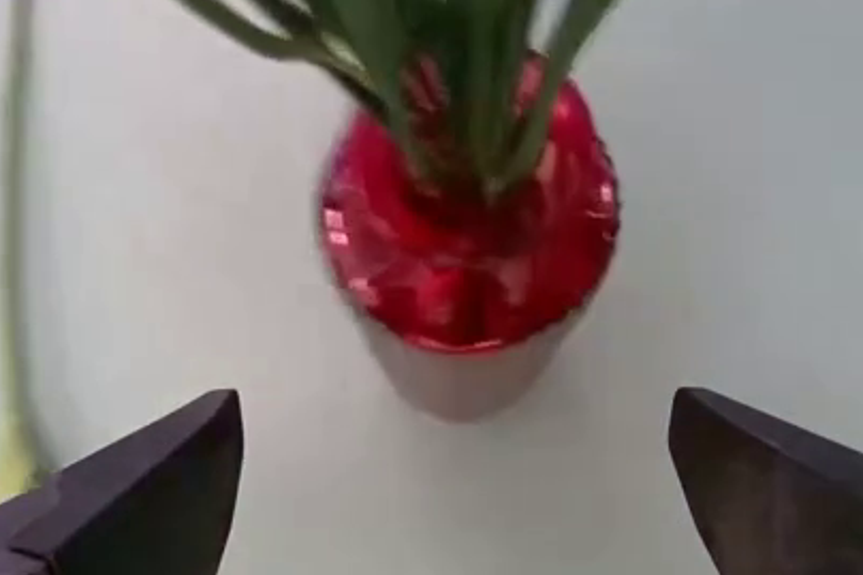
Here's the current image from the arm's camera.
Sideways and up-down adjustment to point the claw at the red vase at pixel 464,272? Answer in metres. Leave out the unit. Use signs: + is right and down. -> [0.000, -0.025]
